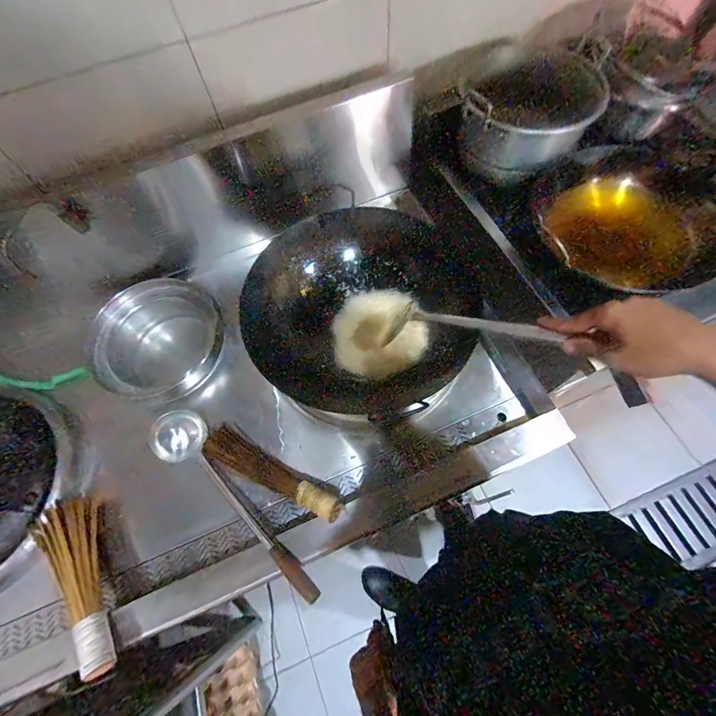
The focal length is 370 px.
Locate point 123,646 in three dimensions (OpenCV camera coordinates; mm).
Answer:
(-511, 629, 805)

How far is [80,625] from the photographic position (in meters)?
0.626

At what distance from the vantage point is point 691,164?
941 millimetres

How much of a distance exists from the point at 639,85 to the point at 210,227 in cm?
116.9

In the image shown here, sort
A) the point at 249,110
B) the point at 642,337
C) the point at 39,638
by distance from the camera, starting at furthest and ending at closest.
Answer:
1. the point at 249,110
2. the point at 39,638
3. the point at 642,337

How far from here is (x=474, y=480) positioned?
0.762m

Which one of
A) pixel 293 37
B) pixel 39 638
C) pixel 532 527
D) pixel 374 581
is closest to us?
pixel 532 527

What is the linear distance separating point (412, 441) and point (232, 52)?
3.126ft

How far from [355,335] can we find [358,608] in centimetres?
109.0

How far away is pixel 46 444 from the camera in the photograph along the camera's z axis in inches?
33.27

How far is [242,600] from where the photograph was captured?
4.467ft

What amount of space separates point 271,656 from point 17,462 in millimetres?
1035

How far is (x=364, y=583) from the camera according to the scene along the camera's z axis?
4.460ft

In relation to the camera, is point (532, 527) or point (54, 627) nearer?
point (532, 527)

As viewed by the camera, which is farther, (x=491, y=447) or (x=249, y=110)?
(x=249, y=110)

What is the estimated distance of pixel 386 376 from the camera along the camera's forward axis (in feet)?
2.667

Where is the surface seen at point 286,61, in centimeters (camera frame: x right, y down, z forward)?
(-16.6, -69.2, 86.1)

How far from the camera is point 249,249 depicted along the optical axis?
1.205m

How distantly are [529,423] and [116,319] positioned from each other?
95.7cm

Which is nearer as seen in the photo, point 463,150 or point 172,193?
point 463,150

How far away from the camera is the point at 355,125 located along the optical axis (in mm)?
1149

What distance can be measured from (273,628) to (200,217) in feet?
4.642

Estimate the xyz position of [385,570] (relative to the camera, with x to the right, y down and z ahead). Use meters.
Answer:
(0.101, 0.780, 1.354)
